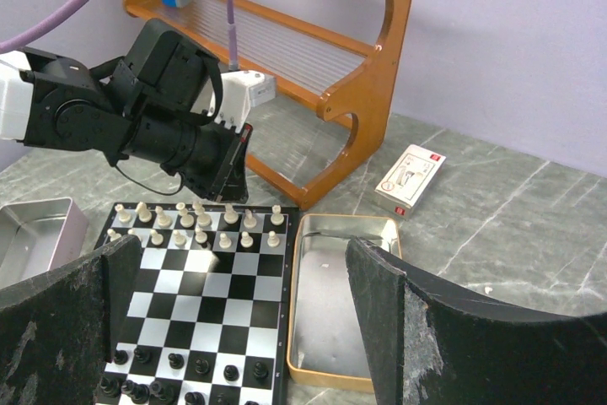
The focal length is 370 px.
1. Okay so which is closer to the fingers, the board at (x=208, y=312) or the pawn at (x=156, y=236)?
the board
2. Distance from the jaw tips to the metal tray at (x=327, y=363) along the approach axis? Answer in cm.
3.8 centimetres
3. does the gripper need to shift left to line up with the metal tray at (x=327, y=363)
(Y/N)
N
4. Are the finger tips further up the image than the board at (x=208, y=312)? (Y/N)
Y
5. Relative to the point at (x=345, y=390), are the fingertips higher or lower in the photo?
higher
